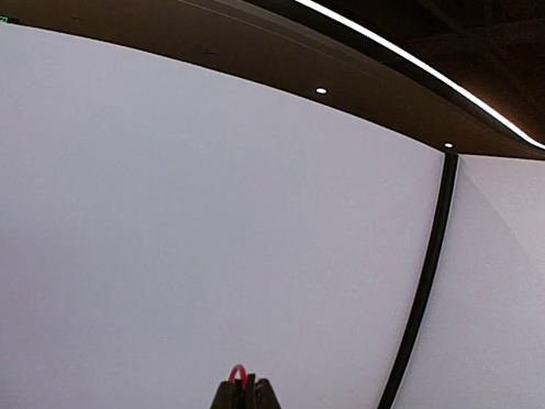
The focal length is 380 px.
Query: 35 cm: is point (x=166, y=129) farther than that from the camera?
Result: yes
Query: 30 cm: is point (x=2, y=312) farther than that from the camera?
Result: yes
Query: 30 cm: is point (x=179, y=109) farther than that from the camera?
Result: yes
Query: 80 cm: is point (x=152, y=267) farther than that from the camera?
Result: no
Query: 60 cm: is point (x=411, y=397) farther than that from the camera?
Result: yes
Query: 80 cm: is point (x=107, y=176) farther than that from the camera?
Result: no
